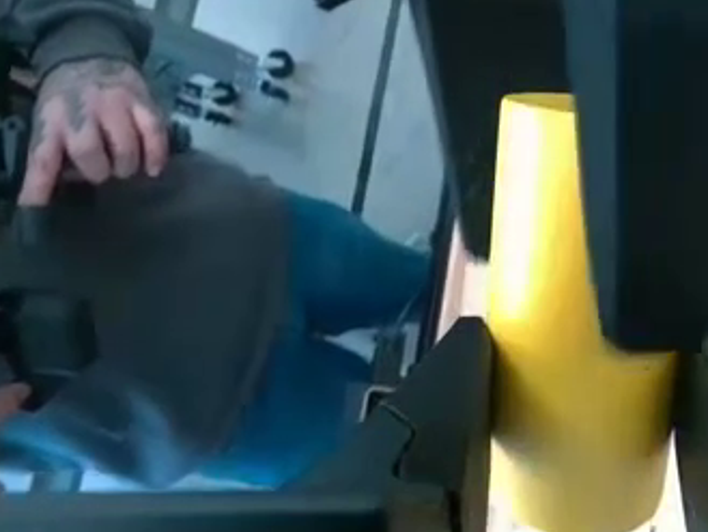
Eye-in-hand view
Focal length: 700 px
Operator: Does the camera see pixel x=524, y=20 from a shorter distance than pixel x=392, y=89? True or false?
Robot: true
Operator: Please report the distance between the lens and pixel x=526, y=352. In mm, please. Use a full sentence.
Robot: The camera sees pixel x=526, y=352 at a depth of 93 mm.
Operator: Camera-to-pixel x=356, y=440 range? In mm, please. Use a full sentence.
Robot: The distance from the camera to pixel x=356, y=440 comes out to 70 mm.
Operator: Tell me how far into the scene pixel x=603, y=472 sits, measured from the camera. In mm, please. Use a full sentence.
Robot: The depth of pixel x=603, y=472 is 93 mm.
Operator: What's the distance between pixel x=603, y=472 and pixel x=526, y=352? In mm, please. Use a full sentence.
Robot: Pixel x=603, y=472 and pixel x=526, y=352 sit about 20 mm from each other.
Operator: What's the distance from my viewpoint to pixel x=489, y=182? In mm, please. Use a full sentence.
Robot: Pixel x=489, y=182 has a depth from the camera of 130 mm.
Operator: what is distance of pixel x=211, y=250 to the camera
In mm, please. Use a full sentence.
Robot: The range from the camera to pixel x=211, y=250 is 755 mm.
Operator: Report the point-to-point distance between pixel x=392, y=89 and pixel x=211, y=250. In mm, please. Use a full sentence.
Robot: The vector from pixel x=392, y=89 to pixel x=211, y=250 has a length of 1817 mm.
